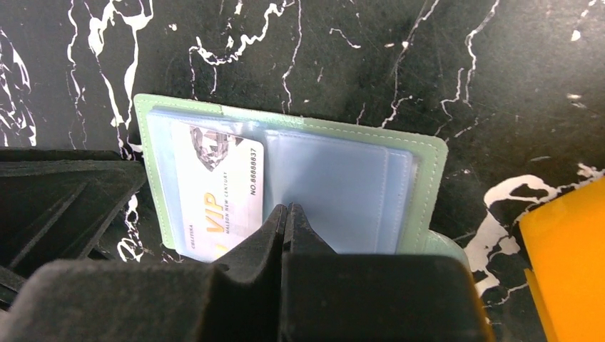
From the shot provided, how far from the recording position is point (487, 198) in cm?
11.9

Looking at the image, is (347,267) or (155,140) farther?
(155,140)

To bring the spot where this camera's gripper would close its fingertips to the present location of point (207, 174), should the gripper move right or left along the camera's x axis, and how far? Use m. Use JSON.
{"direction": "left", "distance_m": 0.041}

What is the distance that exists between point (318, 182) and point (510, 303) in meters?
0.098

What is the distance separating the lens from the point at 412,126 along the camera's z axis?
0.391 ft

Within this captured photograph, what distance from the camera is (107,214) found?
169 mm

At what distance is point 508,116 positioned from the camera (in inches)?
4.12

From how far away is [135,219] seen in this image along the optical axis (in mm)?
230

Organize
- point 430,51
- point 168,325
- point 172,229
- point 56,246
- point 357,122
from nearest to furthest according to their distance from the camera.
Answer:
point 168,325 < point 430,51 < point 357,122 < point 56,246 < point 172,229

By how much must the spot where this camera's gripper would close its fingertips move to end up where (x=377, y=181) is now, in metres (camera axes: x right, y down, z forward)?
(0.039, -0.015, -0.019)

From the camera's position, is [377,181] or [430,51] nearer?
[430,51]

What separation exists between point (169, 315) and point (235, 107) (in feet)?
0.417

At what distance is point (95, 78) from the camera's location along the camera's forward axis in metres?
0.182

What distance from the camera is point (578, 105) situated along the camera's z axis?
0.314 ft

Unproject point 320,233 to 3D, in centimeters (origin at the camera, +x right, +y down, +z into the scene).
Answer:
(0.9, 2.9, 14.9)

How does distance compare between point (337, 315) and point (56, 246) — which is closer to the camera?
point (337, 315)

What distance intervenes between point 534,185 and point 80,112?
25.2 centimetres

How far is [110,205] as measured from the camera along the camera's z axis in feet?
0.561

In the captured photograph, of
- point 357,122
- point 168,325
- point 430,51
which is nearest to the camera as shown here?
point 168,325

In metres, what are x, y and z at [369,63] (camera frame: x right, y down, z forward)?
(0.025, -0.042, 0.116)

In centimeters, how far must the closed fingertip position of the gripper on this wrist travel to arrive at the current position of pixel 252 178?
2.3

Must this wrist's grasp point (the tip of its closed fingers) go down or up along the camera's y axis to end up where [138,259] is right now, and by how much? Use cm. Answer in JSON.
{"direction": "down", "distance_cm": 5.3}

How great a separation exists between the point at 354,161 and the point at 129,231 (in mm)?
198

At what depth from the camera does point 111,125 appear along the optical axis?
7.65 inches

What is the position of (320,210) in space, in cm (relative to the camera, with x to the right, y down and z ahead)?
(0.8, 1.7, 14.5)

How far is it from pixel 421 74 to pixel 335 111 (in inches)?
1.41
